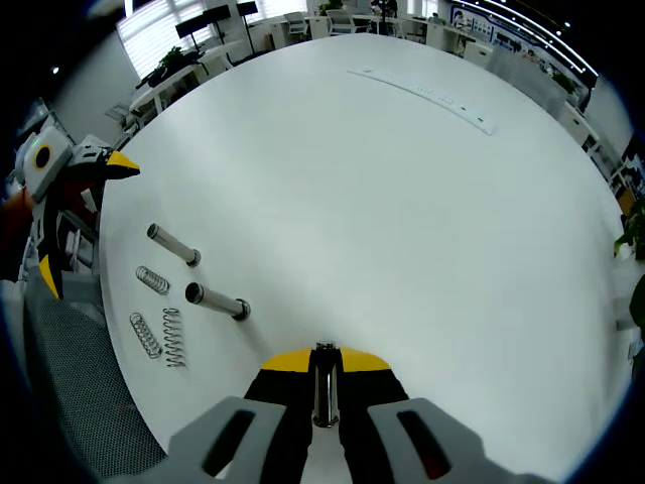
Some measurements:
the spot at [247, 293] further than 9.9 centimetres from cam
yes
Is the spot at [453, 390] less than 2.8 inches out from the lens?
no
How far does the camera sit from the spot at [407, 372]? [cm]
12.1
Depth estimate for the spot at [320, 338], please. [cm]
13.8
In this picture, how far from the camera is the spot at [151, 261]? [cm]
18.0
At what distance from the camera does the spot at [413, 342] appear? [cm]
12.9
